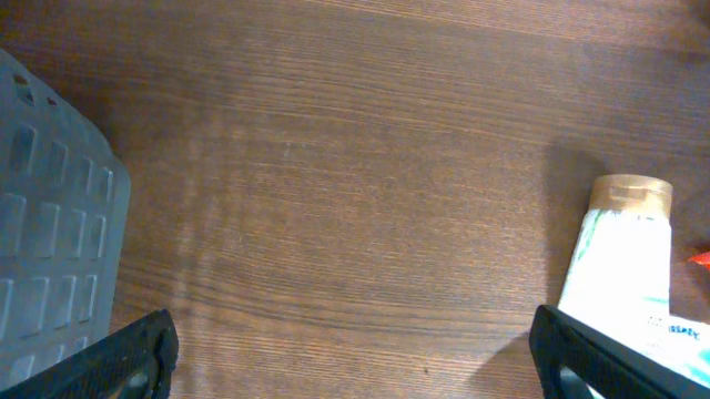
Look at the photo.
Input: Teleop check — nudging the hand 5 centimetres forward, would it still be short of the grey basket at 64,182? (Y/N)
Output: Y
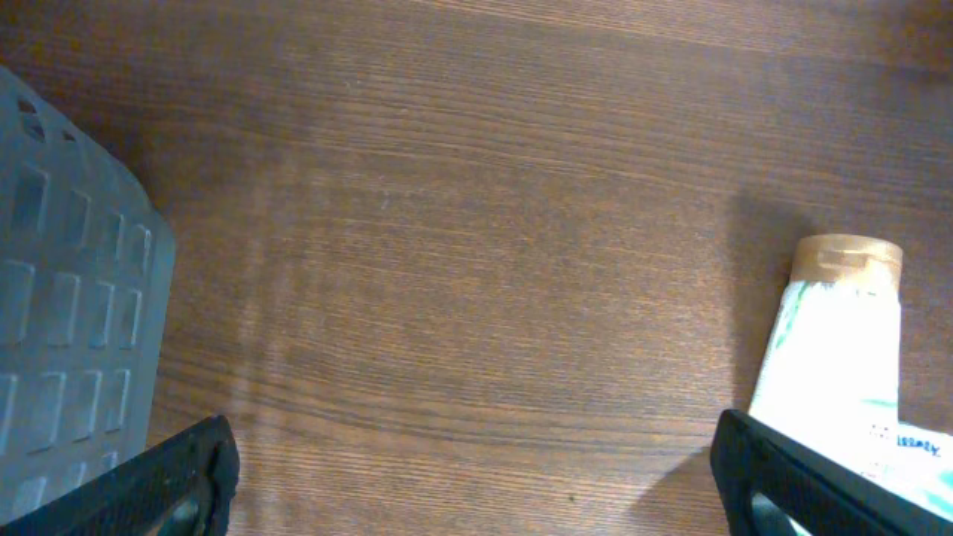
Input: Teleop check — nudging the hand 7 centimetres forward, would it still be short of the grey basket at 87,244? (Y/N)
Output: Y
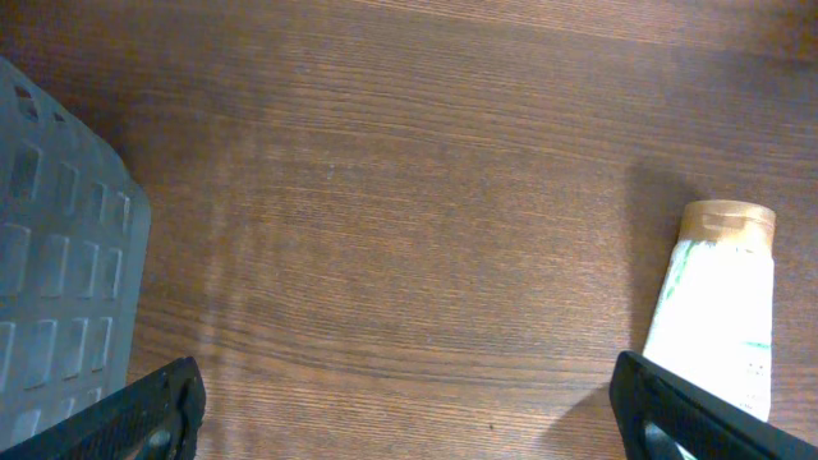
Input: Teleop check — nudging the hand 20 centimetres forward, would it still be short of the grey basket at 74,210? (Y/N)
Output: N
